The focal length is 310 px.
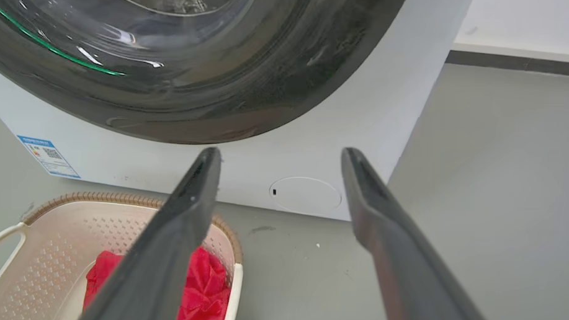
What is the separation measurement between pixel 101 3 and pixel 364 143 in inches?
13.93

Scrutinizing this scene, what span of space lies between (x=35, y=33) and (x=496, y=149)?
0.854 metres

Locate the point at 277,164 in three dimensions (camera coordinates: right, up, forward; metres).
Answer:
(-0.011, -0.006, 0.457)

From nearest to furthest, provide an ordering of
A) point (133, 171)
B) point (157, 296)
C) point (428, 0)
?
point (157, 296)
point (428, 0)
point (133, 171)

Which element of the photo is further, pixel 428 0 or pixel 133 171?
pixel 133 171

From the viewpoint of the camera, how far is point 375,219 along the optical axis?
0.273 ft

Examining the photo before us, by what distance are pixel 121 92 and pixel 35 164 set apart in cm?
49.6

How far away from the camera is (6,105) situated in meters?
0.462

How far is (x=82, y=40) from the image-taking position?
0.335 meters

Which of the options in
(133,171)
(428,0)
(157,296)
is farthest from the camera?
(133,171)

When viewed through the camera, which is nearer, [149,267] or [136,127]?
[149,267]

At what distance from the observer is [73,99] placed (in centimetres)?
36.7

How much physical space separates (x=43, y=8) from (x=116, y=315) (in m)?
0.400

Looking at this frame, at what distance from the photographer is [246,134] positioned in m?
0.359

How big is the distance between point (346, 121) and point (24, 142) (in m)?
0.574

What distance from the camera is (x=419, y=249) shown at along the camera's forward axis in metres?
0.073

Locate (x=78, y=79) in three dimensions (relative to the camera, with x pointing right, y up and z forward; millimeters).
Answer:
(-246, 97, 351)

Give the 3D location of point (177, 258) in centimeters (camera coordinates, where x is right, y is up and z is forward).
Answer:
(-2.8, -2.6, 8.2)

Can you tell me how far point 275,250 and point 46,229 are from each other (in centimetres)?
34.8

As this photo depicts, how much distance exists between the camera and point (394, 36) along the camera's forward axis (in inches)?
10.85

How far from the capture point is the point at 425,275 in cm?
6.9

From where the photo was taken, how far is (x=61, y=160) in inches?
22.19

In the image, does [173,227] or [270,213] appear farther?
[270,213]
